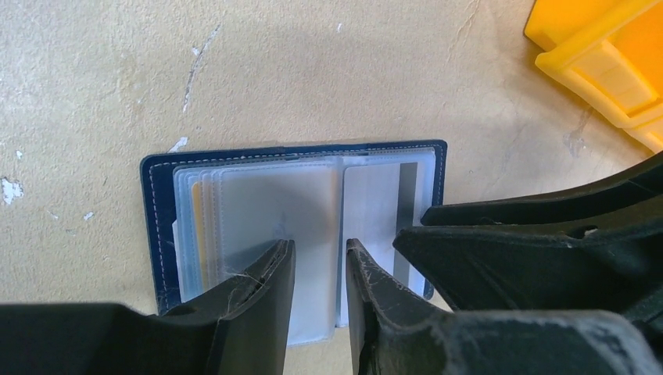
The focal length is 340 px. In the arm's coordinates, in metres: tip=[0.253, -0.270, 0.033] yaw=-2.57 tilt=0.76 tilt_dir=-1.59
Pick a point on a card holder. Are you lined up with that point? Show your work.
Card holder: at (318, 195)
Where the gripper would land if lowered vertically: (299, 231)
Gap right in the image ~ 0.011 m
Gap up in the image ~ 0.018 m
Image right, in the arm's axes = (cos(yaw), sin(yaw)) = (cos(-2.57), sin(-2.57)) = (-0.841, -0.541)
Image up, in the arm's axes = (-sin(yaw), cos(yaw)) = (0.541, -0.841)
Move = gap right * image right + gap up * image up = 0.011 * (-0.841, -0.541) + 0.018 * (0.541, -0.841) = (0.000, -0.021) m
New position = tip + move = (0.253, -0.270) + (0.000, -0.021) = (0.253, -0.291) m
Distance to move = sqrt(0.000**2 + (-0.021)**2) = 0.021 m
Lined up (within 0.02 m)? 0.021 >= 0.02, so no
